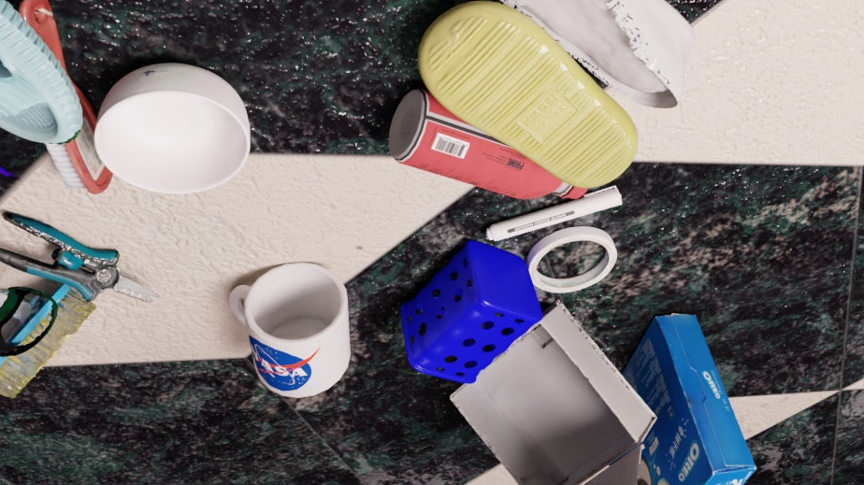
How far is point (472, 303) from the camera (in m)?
0.803
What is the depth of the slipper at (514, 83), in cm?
65.7
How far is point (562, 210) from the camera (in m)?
0.808
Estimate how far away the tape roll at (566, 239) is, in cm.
87.6
